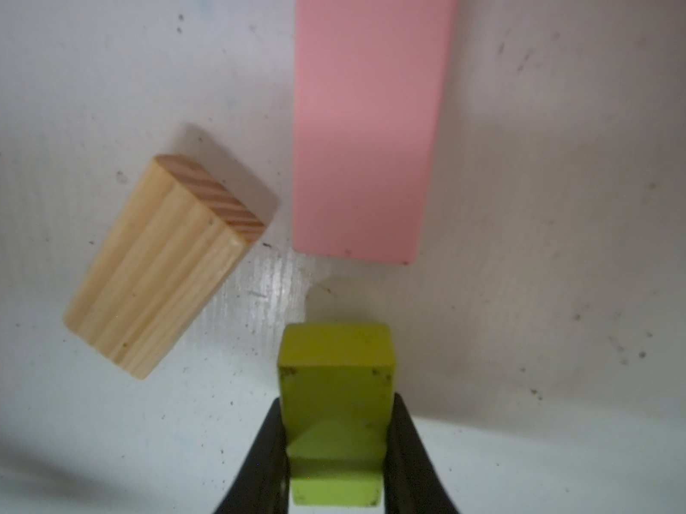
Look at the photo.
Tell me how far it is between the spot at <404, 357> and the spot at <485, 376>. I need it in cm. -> roughly 3 centimetres
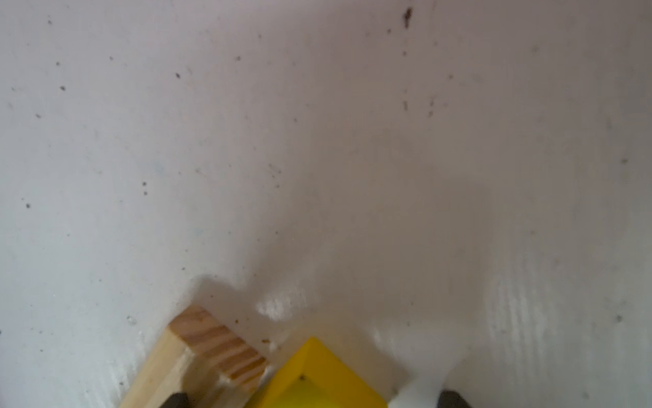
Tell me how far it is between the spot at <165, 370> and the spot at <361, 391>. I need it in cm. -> roughly 6 centimetres
